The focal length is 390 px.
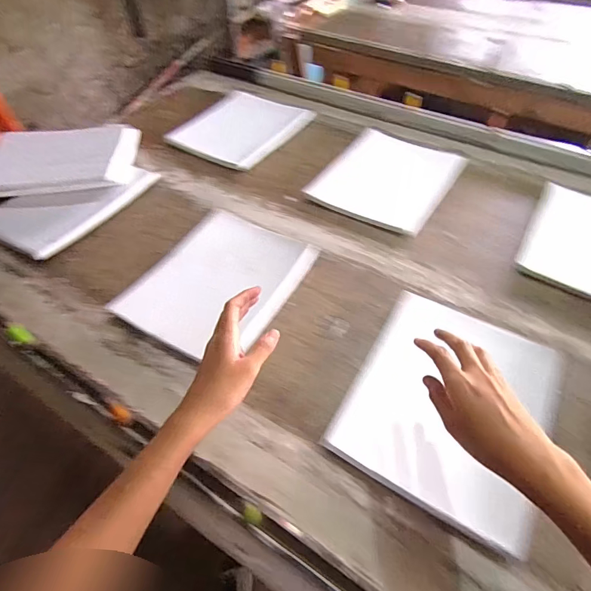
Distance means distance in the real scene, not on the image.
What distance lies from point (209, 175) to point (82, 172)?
0.27 metres

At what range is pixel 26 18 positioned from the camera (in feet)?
4.92

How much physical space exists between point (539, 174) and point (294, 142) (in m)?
0.52

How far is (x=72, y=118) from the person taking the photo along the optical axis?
1698mm

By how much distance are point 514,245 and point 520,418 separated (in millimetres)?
448

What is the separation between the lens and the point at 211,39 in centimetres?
211.8

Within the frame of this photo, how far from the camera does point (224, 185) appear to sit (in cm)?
78.9

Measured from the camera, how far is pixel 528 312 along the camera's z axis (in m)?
0.60

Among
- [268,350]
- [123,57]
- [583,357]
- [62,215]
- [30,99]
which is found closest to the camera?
[268,350]

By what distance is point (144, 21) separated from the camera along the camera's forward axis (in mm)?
1768

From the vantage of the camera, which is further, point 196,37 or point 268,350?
point 196,37

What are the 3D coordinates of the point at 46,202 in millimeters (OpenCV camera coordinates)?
(-469, -176, 727)

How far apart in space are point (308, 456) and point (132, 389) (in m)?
0.25

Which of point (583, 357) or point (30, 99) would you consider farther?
point (30, 99)

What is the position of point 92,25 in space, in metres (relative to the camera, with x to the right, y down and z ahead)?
(-0.799, -1.060, 1.520)

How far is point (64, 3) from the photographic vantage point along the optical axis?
1.58 metres

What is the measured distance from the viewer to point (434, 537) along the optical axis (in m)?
0.41

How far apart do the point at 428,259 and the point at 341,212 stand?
0.19 meters

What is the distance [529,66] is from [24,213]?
70.81 inches

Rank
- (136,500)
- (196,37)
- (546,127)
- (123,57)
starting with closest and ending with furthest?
(136,500) < (546,127) < (123,57) < (196,37)

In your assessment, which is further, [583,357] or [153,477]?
[583,357]

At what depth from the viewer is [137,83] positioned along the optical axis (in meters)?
1.92

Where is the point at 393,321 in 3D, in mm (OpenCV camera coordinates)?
(143, 38, 562)
